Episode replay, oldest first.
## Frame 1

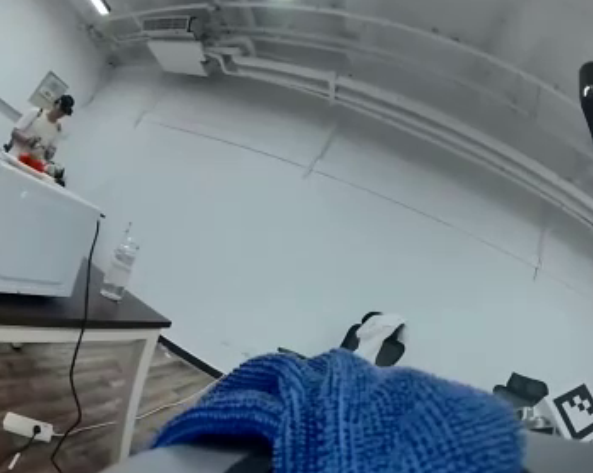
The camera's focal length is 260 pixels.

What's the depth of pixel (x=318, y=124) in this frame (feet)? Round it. About 9 ft from the camera.
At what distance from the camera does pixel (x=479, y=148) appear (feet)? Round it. It's 6 ft away.
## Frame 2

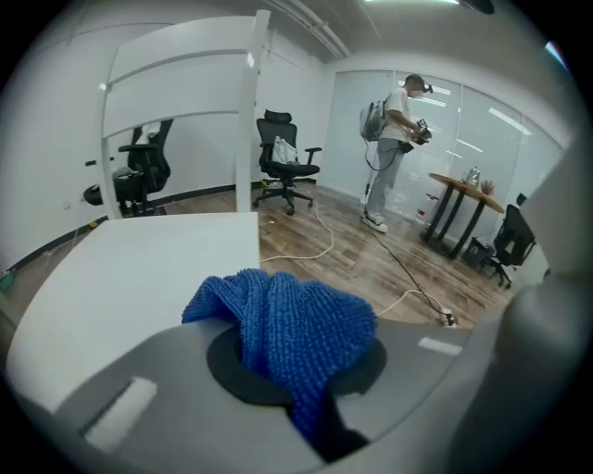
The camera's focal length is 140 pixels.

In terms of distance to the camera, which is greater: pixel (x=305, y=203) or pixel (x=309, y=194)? Farther: pixel (x=309, y=194)
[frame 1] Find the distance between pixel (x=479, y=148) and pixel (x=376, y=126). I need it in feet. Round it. I'd say 4 ft.
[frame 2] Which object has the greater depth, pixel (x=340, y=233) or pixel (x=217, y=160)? Pixel (x=217, y=160).
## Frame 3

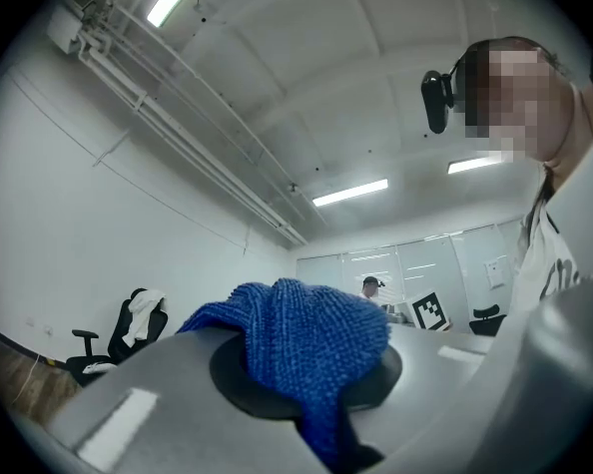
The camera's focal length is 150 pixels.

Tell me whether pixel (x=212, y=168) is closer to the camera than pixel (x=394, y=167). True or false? true
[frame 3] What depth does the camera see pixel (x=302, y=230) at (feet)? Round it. 13 ft, roughly.
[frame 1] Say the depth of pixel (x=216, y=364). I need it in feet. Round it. It's 7 ft away.
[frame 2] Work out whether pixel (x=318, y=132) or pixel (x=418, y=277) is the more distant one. Pixel (x=318, y=132), I'd say.
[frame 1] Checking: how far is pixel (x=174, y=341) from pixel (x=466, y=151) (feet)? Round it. I get 11 ft.
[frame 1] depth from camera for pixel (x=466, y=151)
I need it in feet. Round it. Maybe 6 ft.
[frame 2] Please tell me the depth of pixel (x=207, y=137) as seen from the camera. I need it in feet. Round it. About 4 ft.
